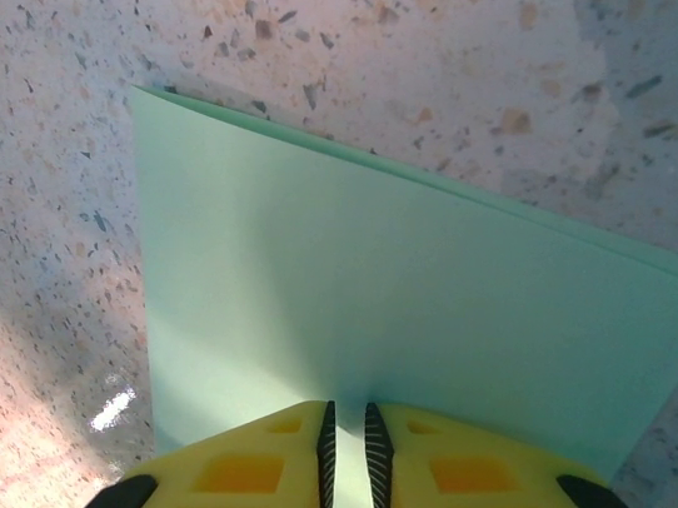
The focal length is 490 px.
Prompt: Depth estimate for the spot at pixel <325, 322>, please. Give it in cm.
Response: It's roughly 9.0 centimetres from the lens.

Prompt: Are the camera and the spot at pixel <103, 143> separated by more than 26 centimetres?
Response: Nope

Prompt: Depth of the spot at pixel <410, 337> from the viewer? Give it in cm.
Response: Looks like 8.1 centimetres.

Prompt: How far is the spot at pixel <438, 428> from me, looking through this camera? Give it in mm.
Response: Its depth is about 76 millimetres.

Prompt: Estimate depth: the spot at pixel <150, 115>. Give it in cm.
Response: The camera is 9.4 centimetres from the spot at pixel <150, 115>.

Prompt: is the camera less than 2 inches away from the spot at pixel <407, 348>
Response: Nope

